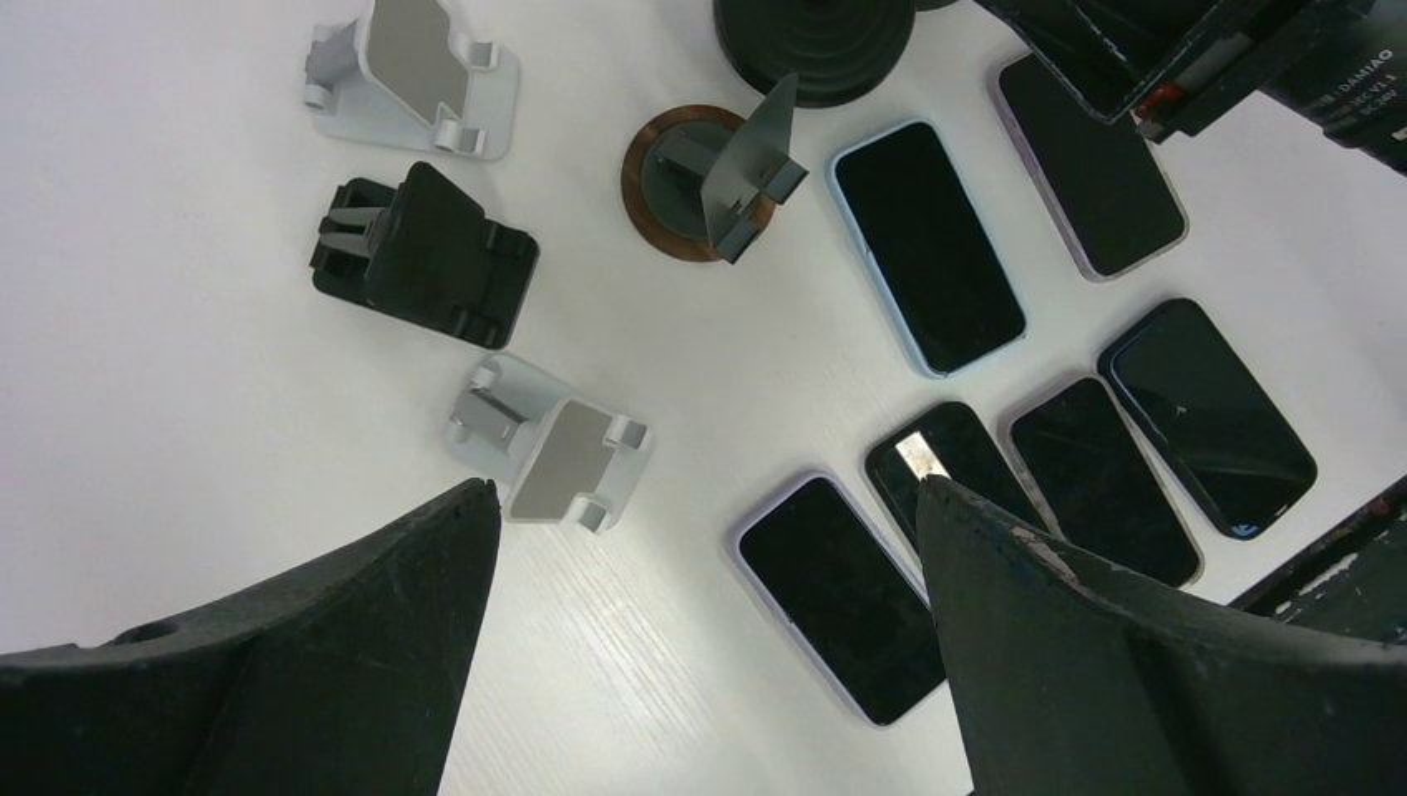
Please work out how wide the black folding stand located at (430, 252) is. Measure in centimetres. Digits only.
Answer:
6.9
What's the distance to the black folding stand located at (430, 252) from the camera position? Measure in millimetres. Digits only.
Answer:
341
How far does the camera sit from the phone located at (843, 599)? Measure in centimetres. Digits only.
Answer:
42.0
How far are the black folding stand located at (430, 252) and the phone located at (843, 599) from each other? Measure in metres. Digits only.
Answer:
0.293
